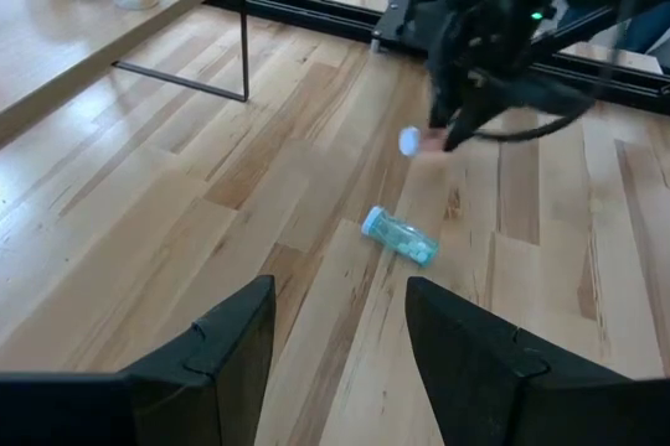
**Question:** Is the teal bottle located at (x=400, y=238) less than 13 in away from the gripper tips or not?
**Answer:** Yes.

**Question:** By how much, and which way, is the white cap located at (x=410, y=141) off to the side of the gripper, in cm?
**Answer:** 9.3 to the right

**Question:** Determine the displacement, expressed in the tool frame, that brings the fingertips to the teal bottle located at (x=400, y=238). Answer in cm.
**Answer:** 6.3 to the right, 6.9 down, 21.6 forward

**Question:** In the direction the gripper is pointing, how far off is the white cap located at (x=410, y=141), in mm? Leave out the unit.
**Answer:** 335

